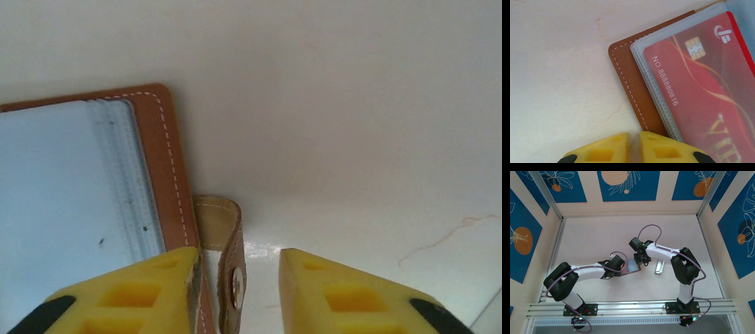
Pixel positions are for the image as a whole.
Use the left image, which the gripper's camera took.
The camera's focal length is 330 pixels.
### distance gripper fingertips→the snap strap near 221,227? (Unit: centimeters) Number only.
2.6

